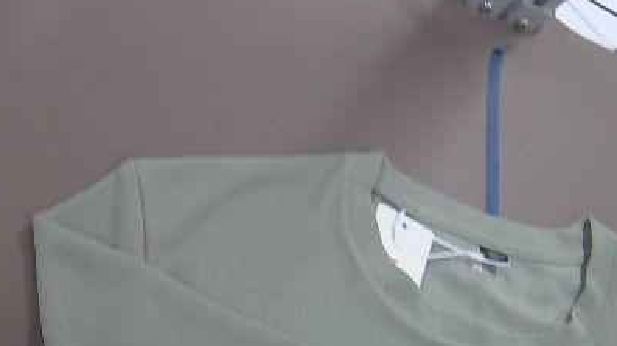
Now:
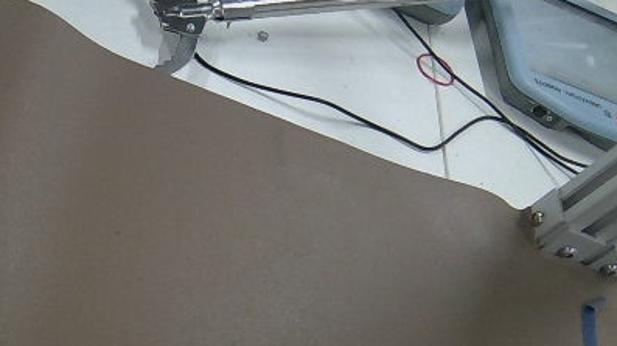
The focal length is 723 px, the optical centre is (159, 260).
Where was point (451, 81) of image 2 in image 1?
out of view
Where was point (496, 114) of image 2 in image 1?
out of view
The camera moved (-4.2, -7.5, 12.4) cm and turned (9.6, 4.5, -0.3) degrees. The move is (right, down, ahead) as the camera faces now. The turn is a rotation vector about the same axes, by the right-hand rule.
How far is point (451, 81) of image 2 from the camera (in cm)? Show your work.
In image 1: out of view, so can't triangulate
Depth ~ 70.2 cm
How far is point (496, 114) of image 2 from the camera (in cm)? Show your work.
In image 1: out of view, so can't triangulate
Depth ~ 70.1 cm
